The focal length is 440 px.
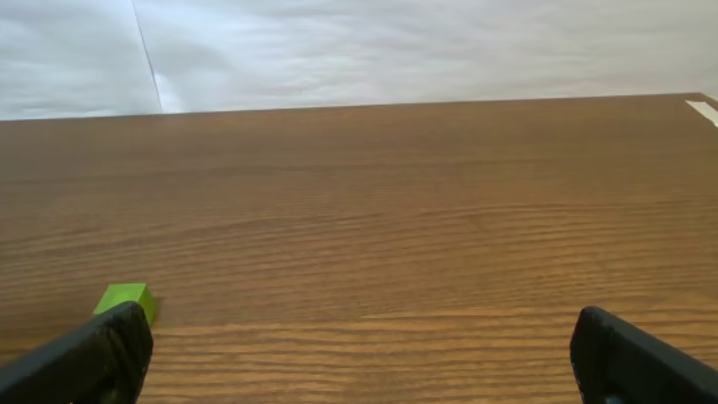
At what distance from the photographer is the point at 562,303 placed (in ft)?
1.051

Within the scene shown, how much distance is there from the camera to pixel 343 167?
0.489 m

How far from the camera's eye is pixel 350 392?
0.267 metres

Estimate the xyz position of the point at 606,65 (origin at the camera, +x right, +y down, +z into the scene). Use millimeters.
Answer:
(356, -197, 618)

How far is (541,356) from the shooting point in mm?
284

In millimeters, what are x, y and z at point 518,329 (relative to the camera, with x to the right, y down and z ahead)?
(111, 89, 303)

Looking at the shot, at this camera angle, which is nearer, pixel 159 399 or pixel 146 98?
pixel 159 399

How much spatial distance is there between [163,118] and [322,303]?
0.424m

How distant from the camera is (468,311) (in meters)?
0.316

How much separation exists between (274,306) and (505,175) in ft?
0.928

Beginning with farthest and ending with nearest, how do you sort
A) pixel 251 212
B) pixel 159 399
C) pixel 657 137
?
1. pixel 657 137
2. pixel 251 212
3. pixel 159 399

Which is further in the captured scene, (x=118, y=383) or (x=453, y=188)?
(x=453, y=188)

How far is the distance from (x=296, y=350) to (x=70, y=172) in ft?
1.218

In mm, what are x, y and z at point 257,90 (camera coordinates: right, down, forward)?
(-144, -159, 615)

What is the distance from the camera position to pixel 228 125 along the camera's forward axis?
0.584m

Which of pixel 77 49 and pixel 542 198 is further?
pixel 77 49

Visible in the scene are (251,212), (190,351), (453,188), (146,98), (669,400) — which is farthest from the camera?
(146,98)

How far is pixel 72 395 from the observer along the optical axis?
0.241 feet

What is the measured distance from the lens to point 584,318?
0.094 metres

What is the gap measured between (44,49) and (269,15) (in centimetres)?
30.2

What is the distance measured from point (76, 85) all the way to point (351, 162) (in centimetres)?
41.3

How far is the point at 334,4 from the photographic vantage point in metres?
0.553

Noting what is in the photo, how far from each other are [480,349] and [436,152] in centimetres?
27.0
